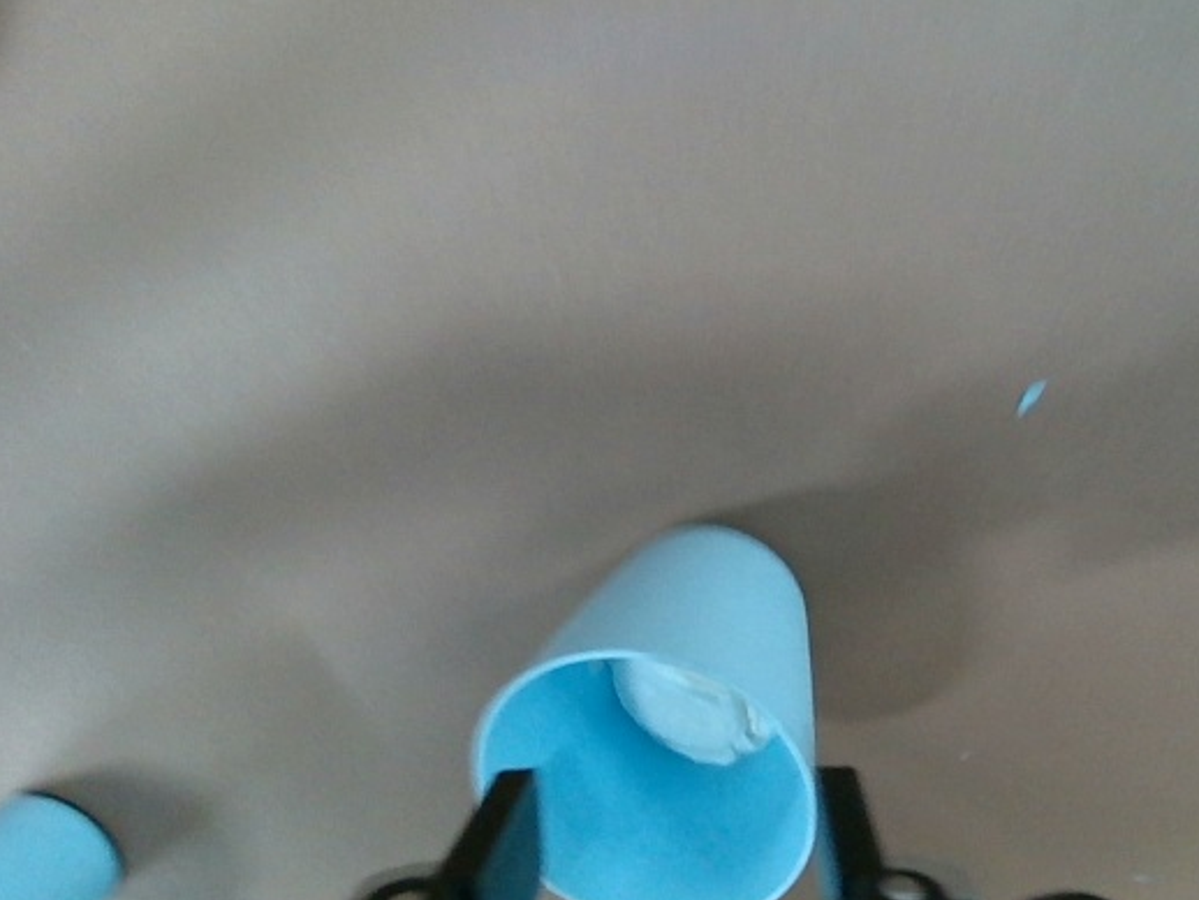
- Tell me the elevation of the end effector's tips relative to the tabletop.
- ~0.091 meters
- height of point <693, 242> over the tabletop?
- ~0.000 meters
